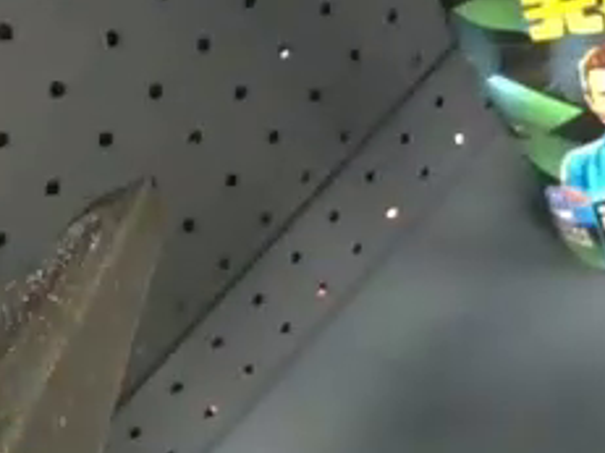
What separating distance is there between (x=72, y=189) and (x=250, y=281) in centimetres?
8.8

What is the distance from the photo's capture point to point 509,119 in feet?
0.976

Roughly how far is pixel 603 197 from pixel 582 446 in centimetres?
9.2

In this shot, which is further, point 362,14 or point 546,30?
point 362,14

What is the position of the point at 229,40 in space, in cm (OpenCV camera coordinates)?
(-2.6, -7.0, 33.1)

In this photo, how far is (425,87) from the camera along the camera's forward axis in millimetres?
392

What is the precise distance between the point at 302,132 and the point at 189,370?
0.362 ft

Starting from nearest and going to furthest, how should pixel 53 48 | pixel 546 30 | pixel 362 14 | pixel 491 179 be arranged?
pixel 546 30 → pixel 53 48 → pixel 362 14 → pixel 491 179

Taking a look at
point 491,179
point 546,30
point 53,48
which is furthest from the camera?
point 491,179

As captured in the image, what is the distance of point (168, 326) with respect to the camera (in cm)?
35.5

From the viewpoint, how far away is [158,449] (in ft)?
1.207

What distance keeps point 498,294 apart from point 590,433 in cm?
8.0

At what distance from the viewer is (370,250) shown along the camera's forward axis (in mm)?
401

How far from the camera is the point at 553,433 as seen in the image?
1.001 ft

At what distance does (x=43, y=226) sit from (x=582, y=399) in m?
0.205

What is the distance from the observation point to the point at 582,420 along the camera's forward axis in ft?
0.993

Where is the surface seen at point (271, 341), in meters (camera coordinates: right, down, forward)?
(-0.012, 0.051, 0.384)

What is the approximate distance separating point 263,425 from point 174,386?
43 mm

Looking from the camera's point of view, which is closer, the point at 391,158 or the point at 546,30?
the point at 546,30

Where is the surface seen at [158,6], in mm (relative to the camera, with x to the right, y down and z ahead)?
(-48, -77, 311)

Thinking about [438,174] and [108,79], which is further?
[438,174]

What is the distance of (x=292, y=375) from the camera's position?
0.389m

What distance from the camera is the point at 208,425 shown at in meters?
0.378
